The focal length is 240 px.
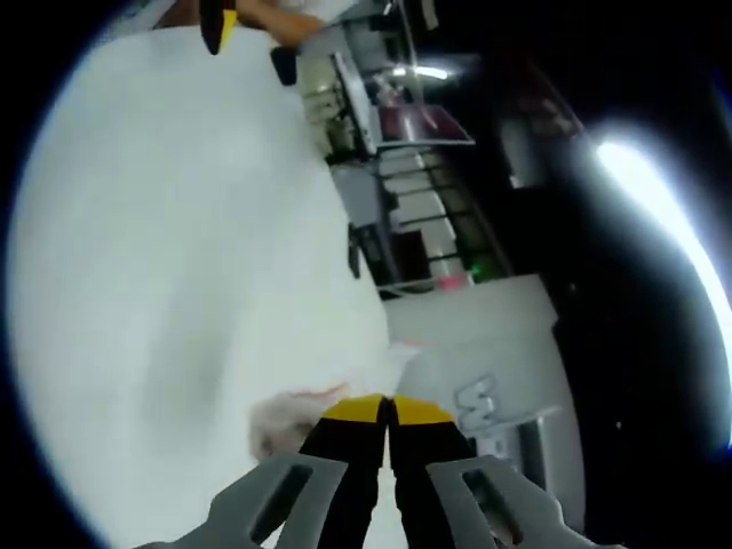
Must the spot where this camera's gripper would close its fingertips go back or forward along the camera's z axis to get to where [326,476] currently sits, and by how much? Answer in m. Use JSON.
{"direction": "back", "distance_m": 0.081}

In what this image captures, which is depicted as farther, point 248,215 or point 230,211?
point 248,215

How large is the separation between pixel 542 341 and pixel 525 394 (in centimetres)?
69.3

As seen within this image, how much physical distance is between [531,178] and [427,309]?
2.479 metres

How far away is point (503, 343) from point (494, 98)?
8.659 feet

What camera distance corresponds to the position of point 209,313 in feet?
0.535

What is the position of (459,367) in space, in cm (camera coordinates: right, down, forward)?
(88.0, 93.9, 250.1)

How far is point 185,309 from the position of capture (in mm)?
137

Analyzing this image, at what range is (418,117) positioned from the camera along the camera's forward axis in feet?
1.896

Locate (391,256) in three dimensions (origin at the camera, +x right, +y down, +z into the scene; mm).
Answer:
(121, -292, 2608)

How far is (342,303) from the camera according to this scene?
1.760ft

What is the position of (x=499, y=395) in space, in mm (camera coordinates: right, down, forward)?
(1304, 1225, 2235)

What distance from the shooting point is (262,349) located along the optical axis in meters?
0.227

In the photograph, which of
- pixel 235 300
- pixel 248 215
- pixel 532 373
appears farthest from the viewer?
pixel 532 373

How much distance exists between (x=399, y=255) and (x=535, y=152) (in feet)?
8.723

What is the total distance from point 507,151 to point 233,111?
0.560 metres

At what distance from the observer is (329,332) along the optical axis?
428 millimetres

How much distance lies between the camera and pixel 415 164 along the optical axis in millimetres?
4992

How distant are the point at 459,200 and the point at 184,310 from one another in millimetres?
4904

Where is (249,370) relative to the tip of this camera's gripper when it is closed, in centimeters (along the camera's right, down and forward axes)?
(-13.7, 2.8, 7.0)

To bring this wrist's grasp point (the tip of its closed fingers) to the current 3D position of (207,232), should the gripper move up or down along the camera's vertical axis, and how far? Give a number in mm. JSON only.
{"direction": "up", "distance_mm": 101}

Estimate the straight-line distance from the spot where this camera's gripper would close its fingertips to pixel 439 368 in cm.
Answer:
265.5

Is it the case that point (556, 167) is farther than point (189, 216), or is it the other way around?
point (556, 167)

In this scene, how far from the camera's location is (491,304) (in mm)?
2729

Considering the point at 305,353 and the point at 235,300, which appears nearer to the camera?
the point at 235,300

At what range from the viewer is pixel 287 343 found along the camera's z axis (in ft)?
0.920

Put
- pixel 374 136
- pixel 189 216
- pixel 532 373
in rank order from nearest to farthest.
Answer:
pixel 189 216
pixel 374 136
pixel 532 373
